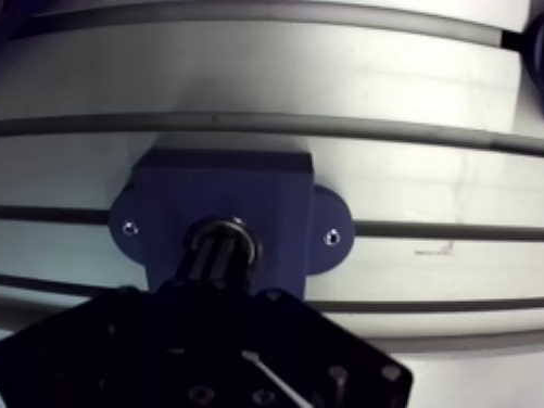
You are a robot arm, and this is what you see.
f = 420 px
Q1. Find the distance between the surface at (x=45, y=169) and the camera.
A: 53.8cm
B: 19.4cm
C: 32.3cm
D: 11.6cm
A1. B: 19.4cm

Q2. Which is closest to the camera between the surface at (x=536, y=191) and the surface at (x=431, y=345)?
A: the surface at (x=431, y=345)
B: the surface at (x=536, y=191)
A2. B: the surface at (x=536, y=191)

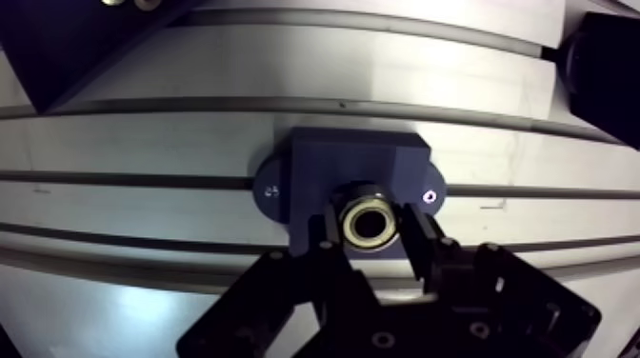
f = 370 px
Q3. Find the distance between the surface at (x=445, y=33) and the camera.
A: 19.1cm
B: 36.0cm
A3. A: 19.1cm

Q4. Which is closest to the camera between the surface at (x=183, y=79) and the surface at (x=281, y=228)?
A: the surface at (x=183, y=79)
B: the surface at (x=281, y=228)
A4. A: the surface at (x=183, y=79)

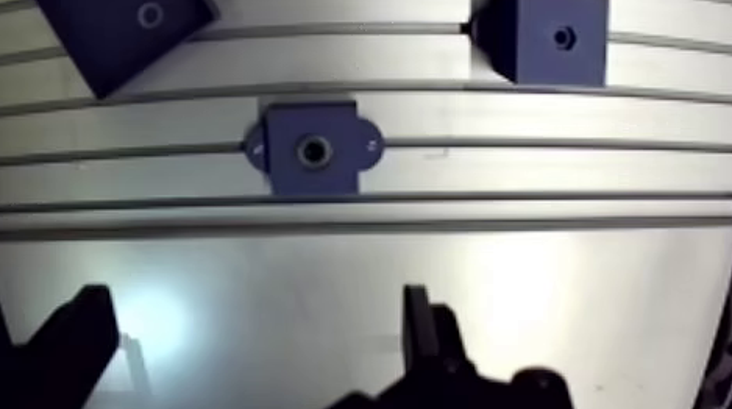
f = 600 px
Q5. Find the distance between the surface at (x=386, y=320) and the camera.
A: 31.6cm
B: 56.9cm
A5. B: 56.9cm

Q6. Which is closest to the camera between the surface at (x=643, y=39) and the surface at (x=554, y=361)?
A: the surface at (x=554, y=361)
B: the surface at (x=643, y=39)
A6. B: the surface at (x=643, y=39)

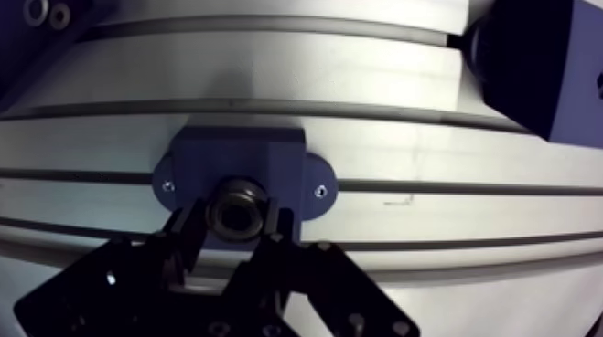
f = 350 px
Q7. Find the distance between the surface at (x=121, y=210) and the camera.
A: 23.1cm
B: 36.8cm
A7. A: 23.1cm

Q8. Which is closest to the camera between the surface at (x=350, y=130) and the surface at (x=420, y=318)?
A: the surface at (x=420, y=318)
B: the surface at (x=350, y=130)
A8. B: the surface at (x=350, y=130)

